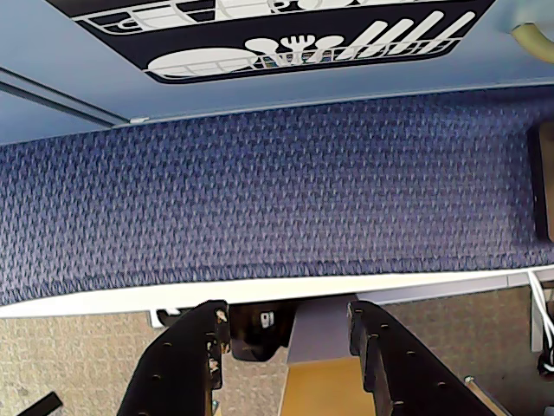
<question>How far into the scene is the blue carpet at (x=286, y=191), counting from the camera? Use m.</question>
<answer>around 0.288 meters</answer>
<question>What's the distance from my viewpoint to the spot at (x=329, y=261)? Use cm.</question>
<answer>around 29.3 centimeters</answer>
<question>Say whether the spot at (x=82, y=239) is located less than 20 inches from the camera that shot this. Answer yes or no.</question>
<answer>yes</answer>
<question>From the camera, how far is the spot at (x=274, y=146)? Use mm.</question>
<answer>around 286 millimeters</answer>
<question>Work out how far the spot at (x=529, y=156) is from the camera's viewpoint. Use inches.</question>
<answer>around 11.2 inches</answer>
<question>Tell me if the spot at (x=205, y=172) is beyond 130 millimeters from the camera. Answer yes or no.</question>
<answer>yes</answer>
